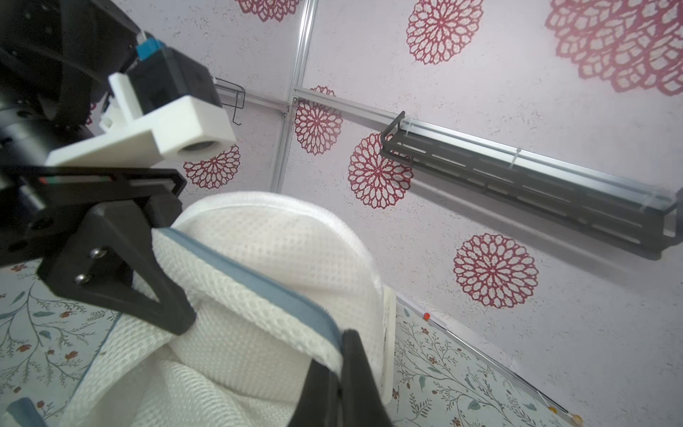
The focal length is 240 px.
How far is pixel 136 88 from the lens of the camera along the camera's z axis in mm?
120

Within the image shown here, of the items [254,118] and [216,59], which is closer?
[216,59]

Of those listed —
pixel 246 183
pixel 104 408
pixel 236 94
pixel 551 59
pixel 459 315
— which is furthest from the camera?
pixel 246 183

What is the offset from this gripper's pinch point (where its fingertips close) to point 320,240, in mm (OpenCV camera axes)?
(-11, -34, 40)

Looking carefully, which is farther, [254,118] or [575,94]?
[254,118]

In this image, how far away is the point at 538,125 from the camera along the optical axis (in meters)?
0.487

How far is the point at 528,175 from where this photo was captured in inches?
18.37

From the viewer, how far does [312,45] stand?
778mm

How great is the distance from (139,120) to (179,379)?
14.0 centimetres

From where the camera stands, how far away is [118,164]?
0.146 metres

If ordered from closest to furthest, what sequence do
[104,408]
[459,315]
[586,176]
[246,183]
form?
[104,408]
[586,176]
[459,315]
[246,183]

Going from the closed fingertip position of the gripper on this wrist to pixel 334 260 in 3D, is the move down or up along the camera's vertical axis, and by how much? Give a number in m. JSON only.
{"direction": "up", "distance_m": 0.024}

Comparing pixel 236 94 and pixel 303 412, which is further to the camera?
pixel 236 94

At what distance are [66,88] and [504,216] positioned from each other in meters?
0.684

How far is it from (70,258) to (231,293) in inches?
4.16

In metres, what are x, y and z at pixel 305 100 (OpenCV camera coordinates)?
(-0.115, -0.352, 0.828)

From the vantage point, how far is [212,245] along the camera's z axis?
5.06 inches

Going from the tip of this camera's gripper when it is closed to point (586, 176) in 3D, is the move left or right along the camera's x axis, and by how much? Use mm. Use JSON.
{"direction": "right", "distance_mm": 447}

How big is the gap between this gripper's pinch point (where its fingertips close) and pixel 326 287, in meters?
0.040

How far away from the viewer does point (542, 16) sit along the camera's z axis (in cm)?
46.4

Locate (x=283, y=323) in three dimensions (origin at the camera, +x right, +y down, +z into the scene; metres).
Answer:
(-0.021, 0.040, 0.090)

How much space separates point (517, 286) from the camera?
0.548 metres

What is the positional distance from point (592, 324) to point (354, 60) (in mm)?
811

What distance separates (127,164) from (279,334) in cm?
14.5

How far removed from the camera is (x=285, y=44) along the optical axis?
0.754 metres

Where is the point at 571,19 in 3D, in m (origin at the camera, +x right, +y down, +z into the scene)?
(0.434, -0.329, 0.442)

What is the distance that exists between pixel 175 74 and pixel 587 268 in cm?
70.5
